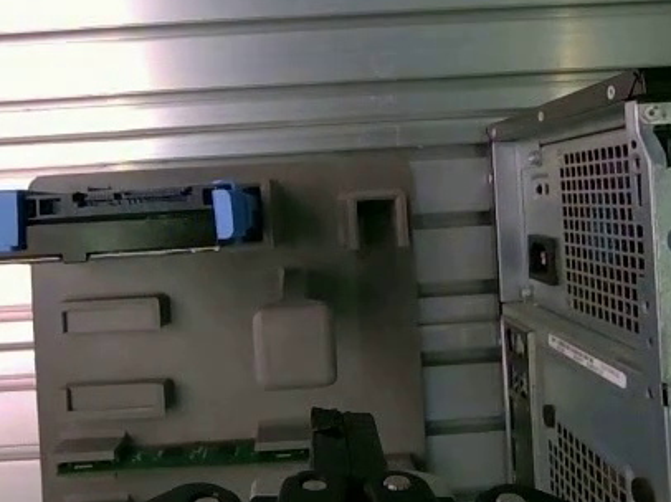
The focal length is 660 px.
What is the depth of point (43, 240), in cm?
22.3
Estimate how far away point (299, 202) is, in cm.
37.5
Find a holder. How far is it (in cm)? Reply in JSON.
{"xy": [304, 347], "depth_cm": 23.3}
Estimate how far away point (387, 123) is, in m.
0.38
